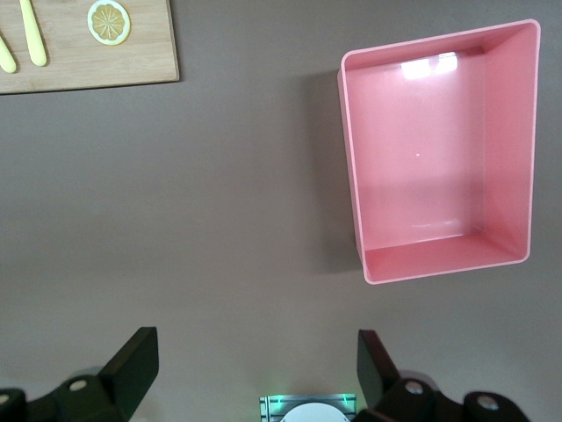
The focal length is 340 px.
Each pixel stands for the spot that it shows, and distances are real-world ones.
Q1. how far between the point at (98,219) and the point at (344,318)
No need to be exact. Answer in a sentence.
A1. I'd say 47 centimeters.

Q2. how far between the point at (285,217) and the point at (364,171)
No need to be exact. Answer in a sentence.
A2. I'd say 15 centimeters.

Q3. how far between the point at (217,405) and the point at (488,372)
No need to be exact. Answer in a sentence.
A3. I'd say 54 centimeters.

